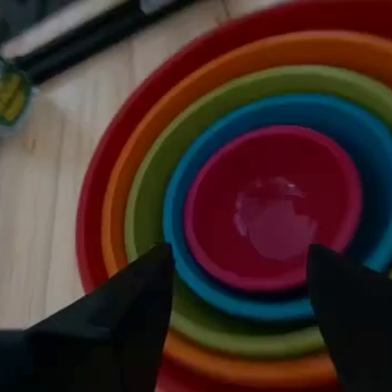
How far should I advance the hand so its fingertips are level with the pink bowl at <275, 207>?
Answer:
The pink bowl at <275, 207> is 131 millimeters ahead.
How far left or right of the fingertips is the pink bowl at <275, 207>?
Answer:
Something like 29 millimeters right.
